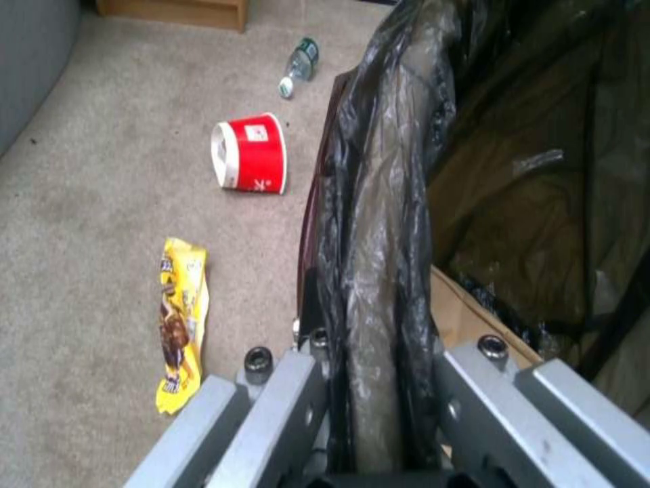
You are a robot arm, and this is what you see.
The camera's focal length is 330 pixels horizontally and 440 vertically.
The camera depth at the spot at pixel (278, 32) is 102.7 centimetres.
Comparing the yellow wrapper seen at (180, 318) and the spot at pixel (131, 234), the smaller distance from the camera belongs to the yellow wrapper seen at (180, 318).
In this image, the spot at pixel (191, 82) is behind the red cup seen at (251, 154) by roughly 23.9 centimetres.
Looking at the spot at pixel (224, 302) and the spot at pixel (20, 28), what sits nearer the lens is the spot at pixel (224, 302).
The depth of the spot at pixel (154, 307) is 48.8 centimetres.
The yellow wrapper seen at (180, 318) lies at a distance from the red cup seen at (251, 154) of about 24.3 centimetres.
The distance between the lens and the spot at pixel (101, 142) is 65.5 centimetres.
